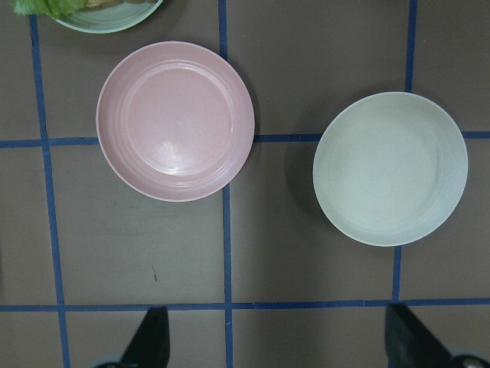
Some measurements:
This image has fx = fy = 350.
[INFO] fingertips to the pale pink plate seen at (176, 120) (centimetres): left by 10.9; up by 10.7; forward by 32.6
